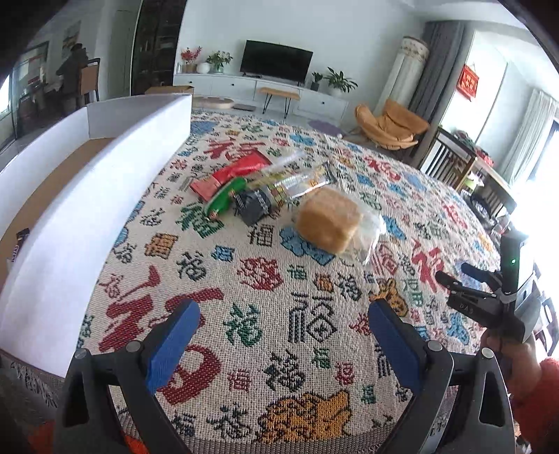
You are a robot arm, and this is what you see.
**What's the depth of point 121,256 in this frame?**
19.2 centimetres.

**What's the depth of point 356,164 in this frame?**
50.1 centimetres.

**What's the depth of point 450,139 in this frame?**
163.9 centimetres.

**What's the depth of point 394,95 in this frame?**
197.8 centimetres.

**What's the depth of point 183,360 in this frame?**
14.8 centimetres.

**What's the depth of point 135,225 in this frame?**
22.4 centimetres.

